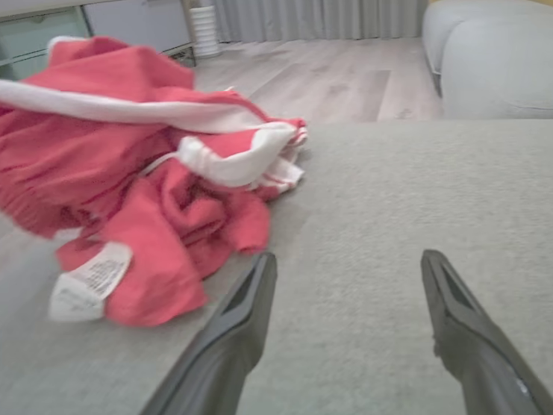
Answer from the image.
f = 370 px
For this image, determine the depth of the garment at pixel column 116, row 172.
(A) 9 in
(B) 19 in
A
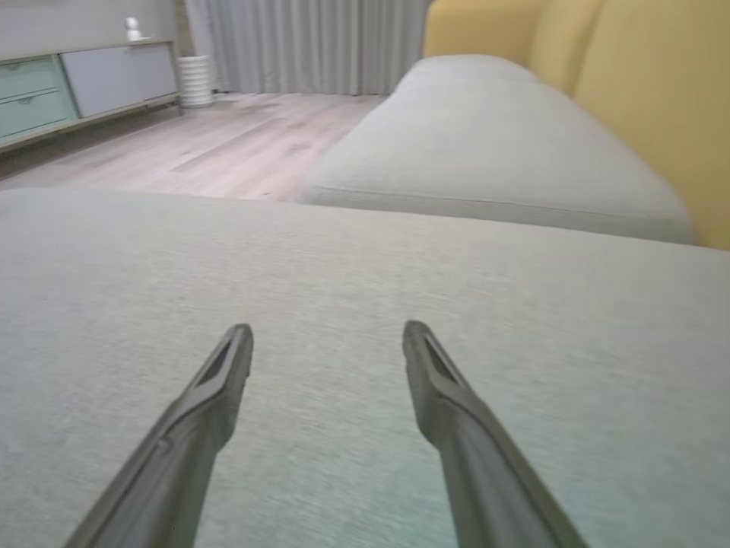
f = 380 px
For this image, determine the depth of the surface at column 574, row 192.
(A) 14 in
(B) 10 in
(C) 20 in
C
